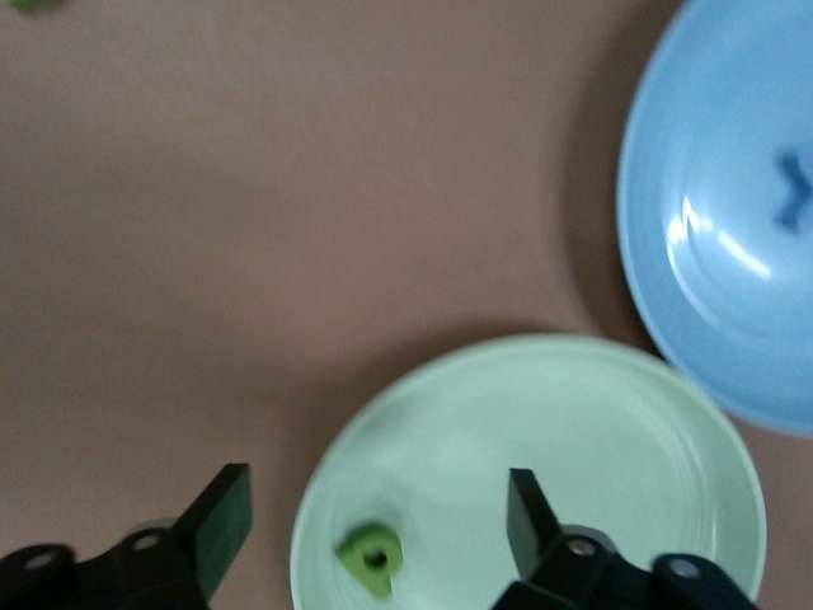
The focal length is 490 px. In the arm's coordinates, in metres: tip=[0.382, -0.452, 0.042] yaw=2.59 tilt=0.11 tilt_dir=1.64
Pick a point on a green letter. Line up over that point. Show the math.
Green letter: at (371, 558)
Spot straight below the gripper: (379, 443)
Gap right in the picture ≈ -0.005 m
Gap up in the picture ≈ -0.053 m
Picture right, in the arm's axes = (cos(yaw), sin(yaw)) = (cos(2.59), sin(2.59)) = (-0.852, 0.524)
Picture up, in the arm's axes = (-sin(yaw), cos(yaw)) = (-0.524, -0.852)
Move = gap right × picture right + gap up × picture up = -0.005 × (-0.852, 0.524) + (-0.053) × (-0.524, -0.852) = (0.032, 0.043) m
Target = tip + move = (0.382, -0.452) + (0.032, 0.043) = (0.414, -0.409) m
Length of the move = √(0.032² + 0.043²) = 0.054 m
Lined up to begin with (within 0.02 m)? 0.054 ≥ 0.02, so no
